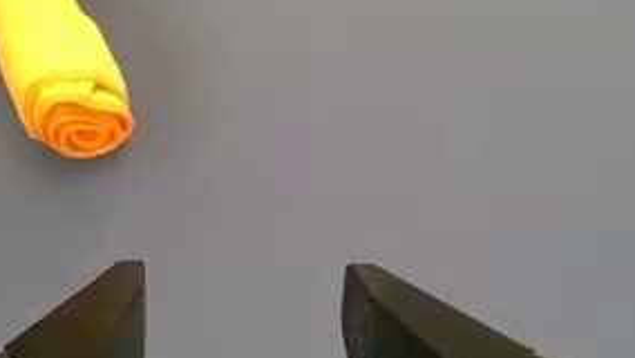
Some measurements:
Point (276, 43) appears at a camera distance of 41.3 centimeters.
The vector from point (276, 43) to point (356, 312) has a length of 32.8 centimeters.
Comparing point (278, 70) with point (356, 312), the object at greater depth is point (278, 70).
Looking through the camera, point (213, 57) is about 40.3 centimeters away.
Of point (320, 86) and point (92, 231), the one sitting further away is point (320, 86).
